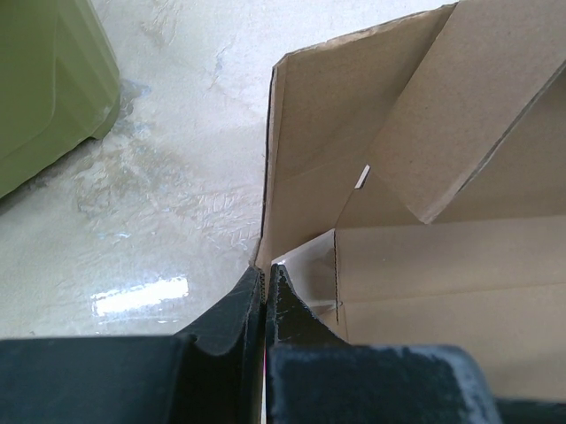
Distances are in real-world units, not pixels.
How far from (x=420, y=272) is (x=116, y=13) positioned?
362 millimetres

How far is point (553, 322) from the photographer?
269 mm

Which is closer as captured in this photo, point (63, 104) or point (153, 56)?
point (63, 104)

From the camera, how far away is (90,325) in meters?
0.253

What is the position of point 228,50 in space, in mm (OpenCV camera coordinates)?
(-52, -154, 328)

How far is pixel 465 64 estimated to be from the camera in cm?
11.0

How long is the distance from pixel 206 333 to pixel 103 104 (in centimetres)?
24.0

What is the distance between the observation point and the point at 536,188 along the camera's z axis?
0.810ft

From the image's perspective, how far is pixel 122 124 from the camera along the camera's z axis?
298 millimetres

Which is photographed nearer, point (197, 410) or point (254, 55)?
point (197, 410)

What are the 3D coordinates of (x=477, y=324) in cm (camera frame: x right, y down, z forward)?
(15.3, 8.8, 26.6)

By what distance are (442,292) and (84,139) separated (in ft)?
0.999

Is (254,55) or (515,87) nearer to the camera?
(515,87)

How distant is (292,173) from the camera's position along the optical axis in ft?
0.510

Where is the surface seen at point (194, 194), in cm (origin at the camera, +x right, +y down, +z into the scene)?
(-7.3, -1.5, 28.7)

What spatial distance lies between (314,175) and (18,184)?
22.3 centimetres

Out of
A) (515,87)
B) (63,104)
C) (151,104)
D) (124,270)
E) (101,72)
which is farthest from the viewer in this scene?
(151,104)

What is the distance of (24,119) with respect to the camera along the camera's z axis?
207 mm

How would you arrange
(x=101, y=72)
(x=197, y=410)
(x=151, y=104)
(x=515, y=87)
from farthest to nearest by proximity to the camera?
(x=151, y=104) → (x=101, y=72) → (x=515, y=87) → (x=197, y=410)

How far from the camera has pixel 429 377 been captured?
0.031 meters

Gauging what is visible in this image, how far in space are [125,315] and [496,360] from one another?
28.3cm

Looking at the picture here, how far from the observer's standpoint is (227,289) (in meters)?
0.268

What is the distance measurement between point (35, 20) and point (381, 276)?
26.6cm
